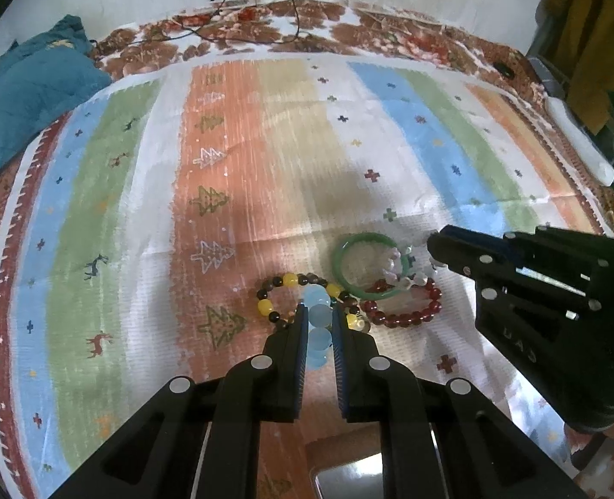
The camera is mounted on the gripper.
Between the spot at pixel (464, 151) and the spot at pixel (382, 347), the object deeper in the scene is the spot at pixel (464, 151).
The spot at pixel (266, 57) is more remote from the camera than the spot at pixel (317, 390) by 233 mm.
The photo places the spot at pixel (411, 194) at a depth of 298 mm.
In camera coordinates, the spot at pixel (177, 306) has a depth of 213 mm.
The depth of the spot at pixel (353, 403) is 63 mm.
